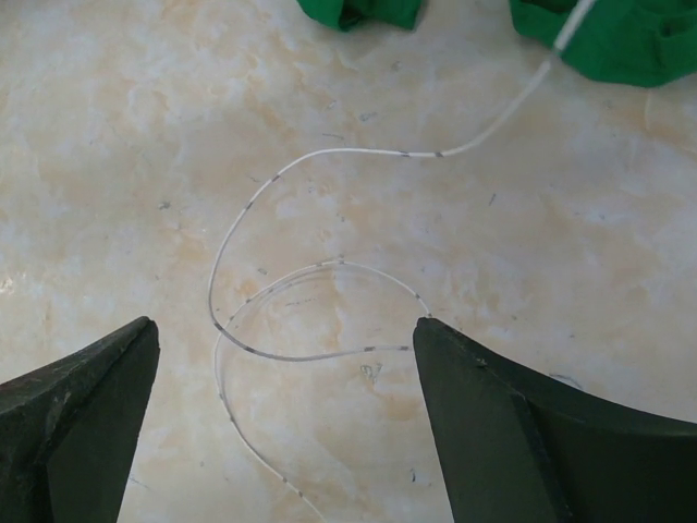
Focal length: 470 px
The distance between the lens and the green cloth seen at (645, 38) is 9in.
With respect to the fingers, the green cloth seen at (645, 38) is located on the right.
